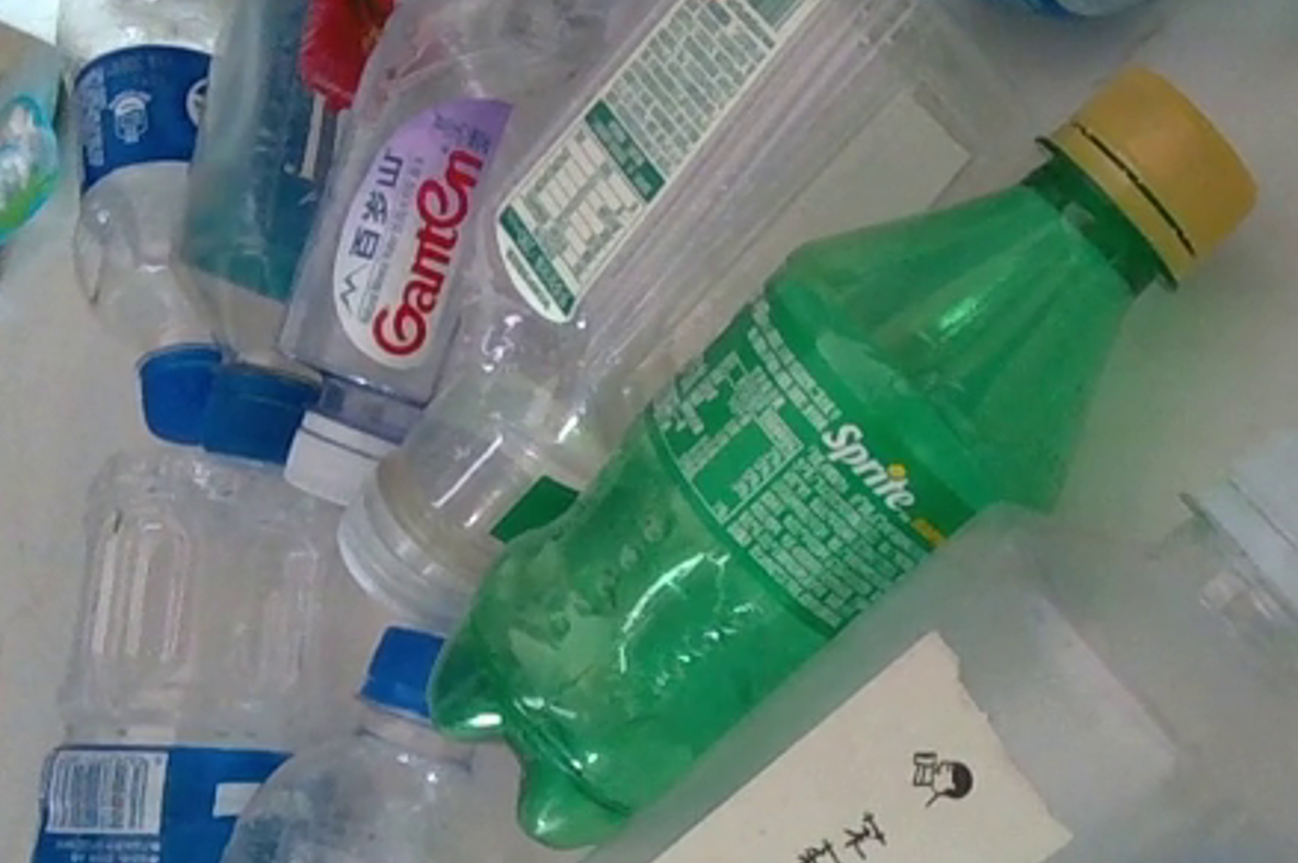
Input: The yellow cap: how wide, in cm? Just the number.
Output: 1.7
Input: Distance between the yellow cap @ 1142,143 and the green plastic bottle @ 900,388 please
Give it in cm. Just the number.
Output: 5.0
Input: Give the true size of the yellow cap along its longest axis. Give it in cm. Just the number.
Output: 2.9
